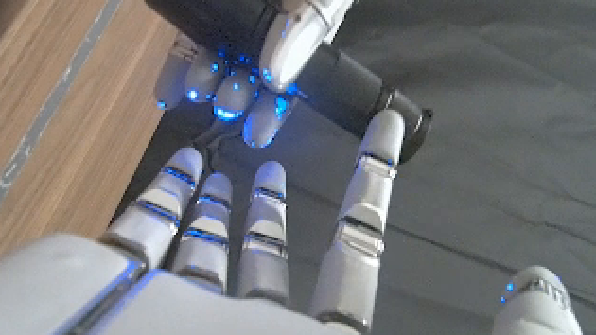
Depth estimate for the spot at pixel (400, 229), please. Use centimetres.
Roughly 65.0 centimetres from the viewpoint.
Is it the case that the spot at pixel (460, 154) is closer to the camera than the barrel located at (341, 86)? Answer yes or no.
No.
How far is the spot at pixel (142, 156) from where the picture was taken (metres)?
It's about 0.589 metres away.
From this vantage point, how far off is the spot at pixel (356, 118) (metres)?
About 0.203 metres from the camera.
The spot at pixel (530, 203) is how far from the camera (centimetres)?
It's roughly 72.6 centimetres from the lens.
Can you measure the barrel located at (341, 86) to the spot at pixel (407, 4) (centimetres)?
Straight line: 67.6 centimetres.
